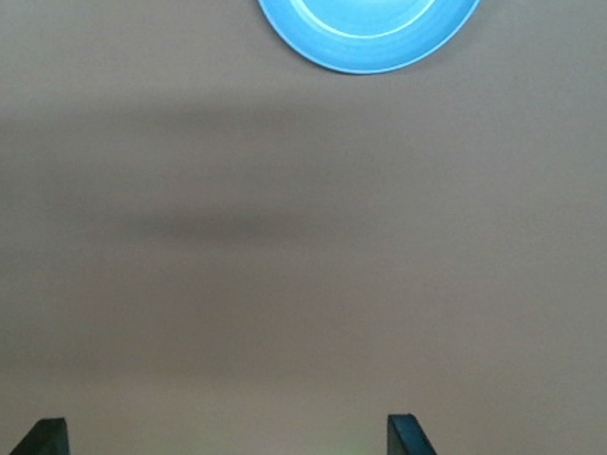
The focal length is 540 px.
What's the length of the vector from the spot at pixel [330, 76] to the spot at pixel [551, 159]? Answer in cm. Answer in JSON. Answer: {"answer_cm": 21.6}
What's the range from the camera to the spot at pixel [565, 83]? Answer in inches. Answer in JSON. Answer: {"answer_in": 19.1}
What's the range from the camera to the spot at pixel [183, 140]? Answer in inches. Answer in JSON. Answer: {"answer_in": 20.6}
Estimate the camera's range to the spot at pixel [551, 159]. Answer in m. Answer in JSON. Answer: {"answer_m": 0.507}
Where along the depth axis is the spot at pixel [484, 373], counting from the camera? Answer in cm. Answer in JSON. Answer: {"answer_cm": 58.9}
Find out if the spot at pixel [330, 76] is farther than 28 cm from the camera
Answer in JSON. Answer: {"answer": true}
